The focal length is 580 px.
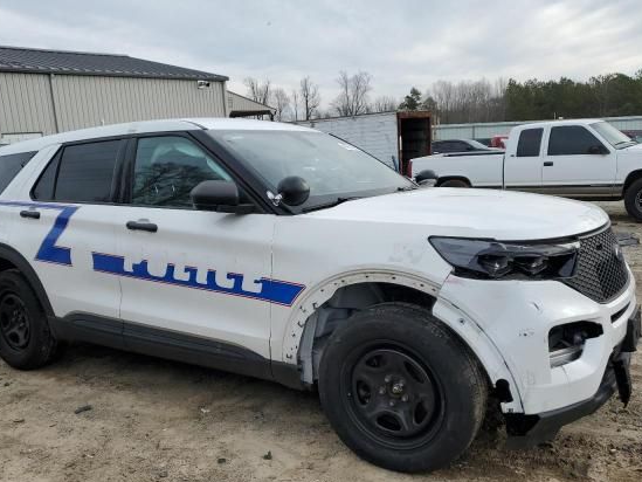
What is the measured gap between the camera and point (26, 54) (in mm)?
25097

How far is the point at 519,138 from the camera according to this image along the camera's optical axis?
11.8m

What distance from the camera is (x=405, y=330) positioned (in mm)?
2645

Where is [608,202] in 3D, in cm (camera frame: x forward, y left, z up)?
(1467, -714, 95)

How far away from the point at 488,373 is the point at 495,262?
479mm

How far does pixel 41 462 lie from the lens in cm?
314

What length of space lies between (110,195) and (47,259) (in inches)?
28.8

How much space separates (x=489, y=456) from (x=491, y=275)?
1.08 metres

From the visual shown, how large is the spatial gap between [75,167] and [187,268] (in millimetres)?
1445

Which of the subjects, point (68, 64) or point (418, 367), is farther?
point (68, 64)

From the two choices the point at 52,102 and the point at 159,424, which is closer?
the point at 159,424

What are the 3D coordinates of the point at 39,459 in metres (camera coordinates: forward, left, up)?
(3.17, 1.56, -1.21)

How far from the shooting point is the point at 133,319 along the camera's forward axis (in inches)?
145

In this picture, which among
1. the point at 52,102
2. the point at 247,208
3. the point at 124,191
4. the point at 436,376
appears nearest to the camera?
the point at 436,376

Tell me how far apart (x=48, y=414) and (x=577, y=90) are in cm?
7275

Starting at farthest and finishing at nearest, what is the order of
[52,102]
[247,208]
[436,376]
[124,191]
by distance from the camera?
1. [52,102]
2. [124,191]
3. [247,208]
4. [436,376]

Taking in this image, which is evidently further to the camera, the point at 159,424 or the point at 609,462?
the point at 159,424

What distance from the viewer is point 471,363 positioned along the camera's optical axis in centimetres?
259

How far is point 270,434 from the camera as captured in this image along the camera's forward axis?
3.33 m

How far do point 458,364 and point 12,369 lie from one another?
12.3 ft

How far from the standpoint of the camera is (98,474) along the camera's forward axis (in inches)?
118

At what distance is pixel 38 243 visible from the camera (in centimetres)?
413

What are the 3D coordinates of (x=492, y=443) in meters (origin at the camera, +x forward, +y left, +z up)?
(3.11, -0.91, -1.07)
